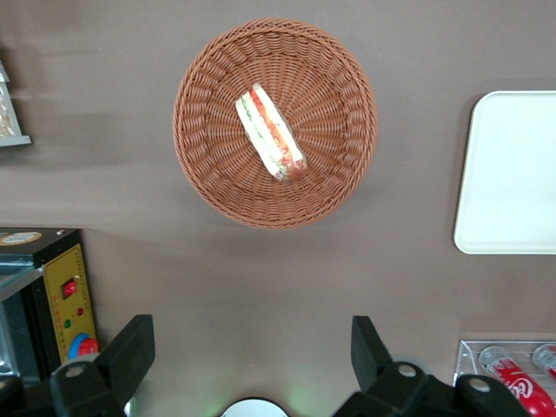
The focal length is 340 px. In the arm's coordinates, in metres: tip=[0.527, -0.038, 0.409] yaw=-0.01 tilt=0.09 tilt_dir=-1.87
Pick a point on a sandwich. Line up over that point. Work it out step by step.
Sandwich: at (270, 131)
Spot straight below the gripper: (277, 184)
Offset right in the image ~ -0.006 m
Offset up in the image ~ 0.084 m
Image right, in the arm's axes = (cos(yaw), sin(yaw)) = (cos(-0.01), sin(-0.01)) = (1.000, -0.010)
Image up, in the arm's axes = (-sin(yaw), cos(yaw)) = (0.010, 1.000)
Move = offset right * image right + offset up * image up = -0.006 * (1.000, -0.010) + 0.084 * (0.010, 1.000) = (-0.005, 0.084) m
New position = tip + move = (0.527, -0.038) + (-0.005, 0.084) = (0.522, 0.046) m
Distance to move = sqrt((-0.005)**2 + 0.084**2) = 0.084 m
Already lined up (within 0.02 m)? 0.084 >= 0.02, so no
